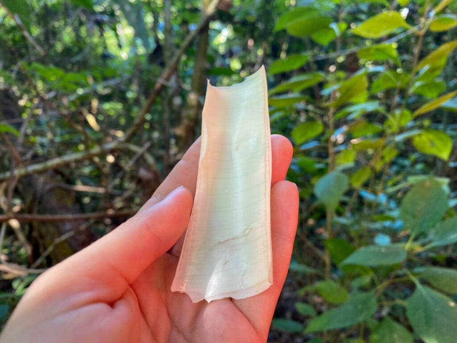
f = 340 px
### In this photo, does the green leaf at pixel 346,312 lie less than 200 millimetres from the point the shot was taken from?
No

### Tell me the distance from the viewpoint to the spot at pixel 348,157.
495 millimetres

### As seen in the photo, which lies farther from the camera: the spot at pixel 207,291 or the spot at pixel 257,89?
The spot at pixel 257,89

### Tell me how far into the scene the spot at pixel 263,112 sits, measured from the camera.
381 millimetres

